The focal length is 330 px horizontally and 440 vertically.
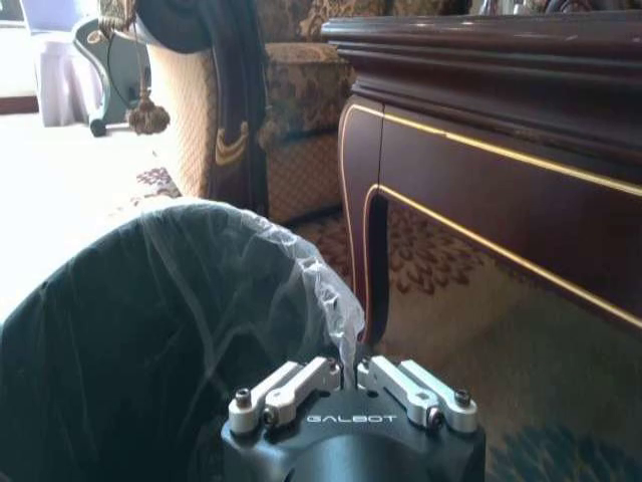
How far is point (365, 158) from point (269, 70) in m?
0.47

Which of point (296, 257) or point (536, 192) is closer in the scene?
point (296, 257)

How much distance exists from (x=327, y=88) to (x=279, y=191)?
0.29m

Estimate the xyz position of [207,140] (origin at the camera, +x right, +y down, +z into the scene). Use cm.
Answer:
(-33.5, -22.7, 91.8)

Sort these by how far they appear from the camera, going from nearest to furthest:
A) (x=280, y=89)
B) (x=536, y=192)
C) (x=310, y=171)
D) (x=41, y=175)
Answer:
(x=536, y=192) < (x=280, y=89) < (x=310, y=171) < (x=41, y=175)

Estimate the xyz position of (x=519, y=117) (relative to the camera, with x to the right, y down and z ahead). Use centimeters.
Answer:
(22.9, -11.6, 38.7)

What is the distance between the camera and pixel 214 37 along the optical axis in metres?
0.83

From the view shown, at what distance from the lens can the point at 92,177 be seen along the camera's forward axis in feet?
5.01

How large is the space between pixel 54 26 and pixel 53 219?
1961 mm

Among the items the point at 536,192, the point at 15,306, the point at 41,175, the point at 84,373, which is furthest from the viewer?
the point at 41,175

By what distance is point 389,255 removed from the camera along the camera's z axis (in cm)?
108.2

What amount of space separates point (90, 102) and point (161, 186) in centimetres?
139.7

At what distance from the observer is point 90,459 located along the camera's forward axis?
220 millimetres

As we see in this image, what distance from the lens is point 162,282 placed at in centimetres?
23.7

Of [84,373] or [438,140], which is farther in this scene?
[438,140]

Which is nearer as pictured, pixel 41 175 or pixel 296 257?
pixel 296 257

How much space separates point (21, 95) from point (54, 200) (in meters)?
1.89

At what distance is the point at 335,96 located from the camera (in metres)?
1.03

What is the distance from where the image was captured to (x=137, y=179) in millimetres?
1524

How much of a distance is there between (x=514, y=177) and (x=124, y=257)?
0.42 m

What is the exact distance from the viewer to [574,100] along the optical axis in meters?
0.34

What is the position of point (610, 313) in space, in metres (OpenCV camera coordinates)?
(0.303, 0.053, 0.348)

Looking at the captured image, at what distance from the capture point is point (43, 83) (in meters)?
2.16
